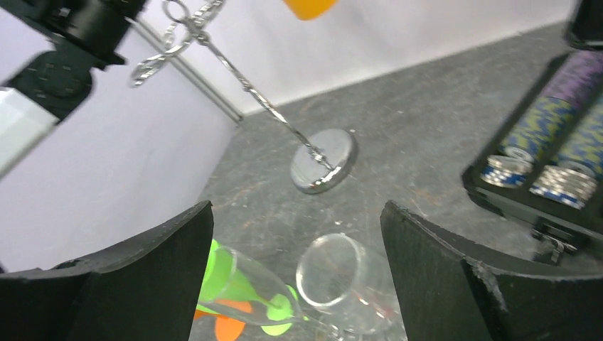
camera proximity point column 271, row 306 vs point column 374, row 175: point column 271, row 306
lens-to-point column 328, row 45 distance: 27.1 inches
range to point column 267, row 125: 33.7 inches
farther from camera (point column 139, row 277 vs point column 528, row 128): point column 528, row 128
